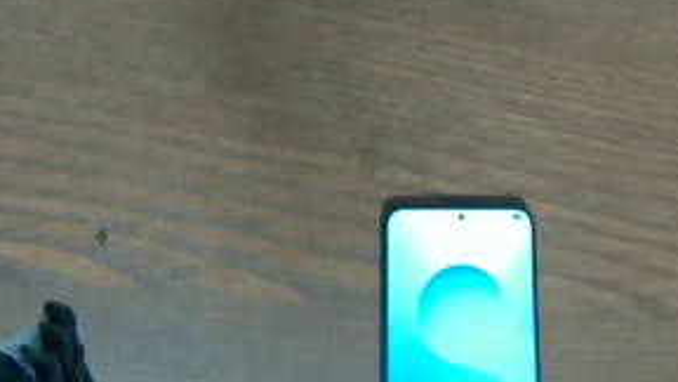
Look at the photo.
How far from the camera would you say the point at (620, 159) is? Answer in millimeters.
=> Approximately 390 mm.
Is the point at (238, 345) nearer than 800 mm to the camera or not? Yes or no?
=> yes
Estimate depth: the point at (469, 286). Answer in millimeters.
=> It's 363 mm away.
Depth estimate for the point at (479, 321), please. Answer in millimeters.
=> About 361 mm.
